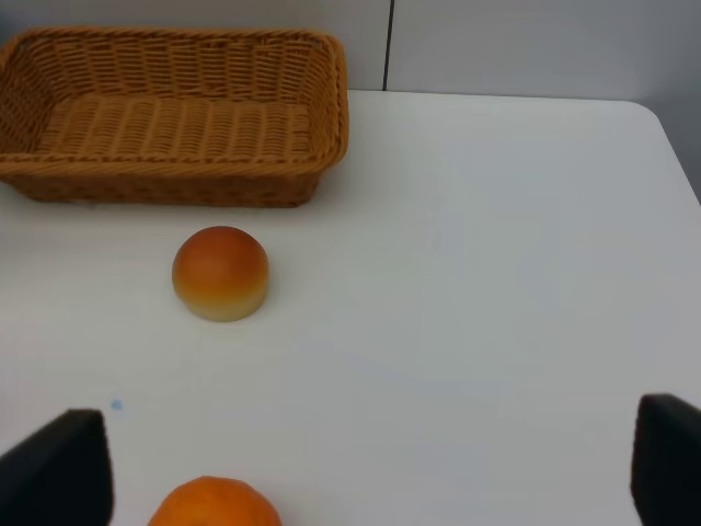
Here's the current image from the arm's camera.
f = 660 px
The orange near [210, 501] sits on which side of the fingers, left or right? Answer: Left, that's it.
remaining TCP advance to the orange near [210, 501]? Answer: I'd say 161 mm.
